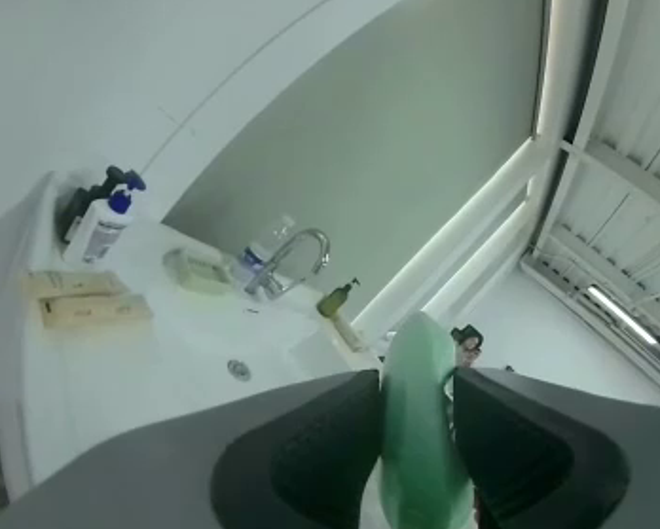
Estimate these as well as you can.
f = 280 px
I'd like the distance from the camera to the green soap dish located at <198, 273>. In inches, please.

24.0 in

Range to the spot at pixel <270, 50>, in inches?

18.1 in

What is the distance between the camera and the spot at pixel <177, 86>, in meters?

0.434 m

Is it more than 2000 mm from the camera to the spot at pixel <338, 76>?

no

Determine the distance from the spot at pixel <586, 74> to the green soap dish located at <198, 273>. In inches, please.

88.8 in

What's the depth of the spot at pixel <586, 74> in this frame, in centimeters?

108.4 cm

